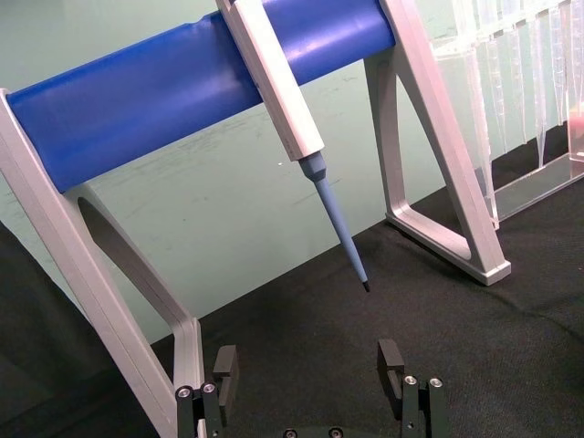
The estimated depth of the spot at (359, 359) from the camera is 284 millimeters.
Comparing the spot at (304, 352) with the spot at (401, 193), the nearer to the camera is the spot at (304, 352).
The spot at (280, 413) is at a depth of 266 millimeters.
